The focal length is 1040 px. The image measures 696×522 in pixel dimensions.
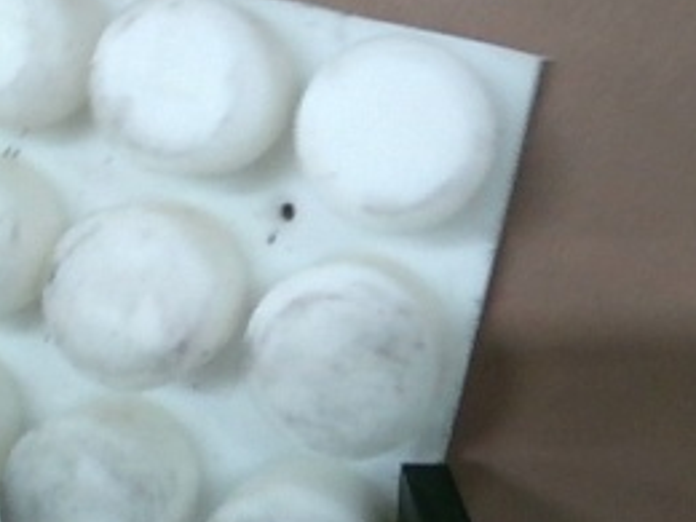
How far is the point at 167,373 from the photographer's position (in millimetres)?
156

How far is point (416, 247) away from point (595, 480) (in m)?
0.042

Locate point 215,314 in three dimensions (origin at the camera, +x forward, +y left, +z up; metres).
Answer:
(0.155, 0.020, -0.008)

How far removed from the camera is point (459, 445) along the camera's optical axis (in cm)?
16.2

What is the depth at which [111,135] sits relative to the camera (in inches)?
5.86

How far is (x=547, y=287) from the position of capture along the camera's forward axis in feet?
0.518

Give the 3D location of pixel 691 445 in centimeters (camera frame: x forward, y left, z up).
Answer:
(15.6, -4.8, -2.6)

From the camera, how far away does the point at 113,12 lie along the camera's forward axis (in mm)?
158

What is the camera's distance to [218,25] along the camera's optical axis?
5.58 inches

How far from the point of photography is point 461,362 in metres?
0.159

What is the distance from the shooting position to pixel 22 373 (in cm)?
16.6

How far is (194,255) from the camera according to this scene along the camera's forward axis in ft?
0.499

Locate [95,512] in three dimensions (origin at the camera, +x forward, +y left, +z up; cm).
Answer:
(15.3, 3.7, -3.6)

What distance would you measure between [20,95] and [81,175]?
0.017 meters

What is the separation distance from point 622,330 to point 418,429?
33mm

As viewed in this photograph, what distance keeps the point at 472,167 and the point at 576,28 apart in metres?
0.032

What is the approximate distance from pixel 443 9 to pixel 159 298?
2.41 inches

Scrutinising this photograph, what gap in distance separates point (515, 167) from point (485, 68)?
0.015 metres
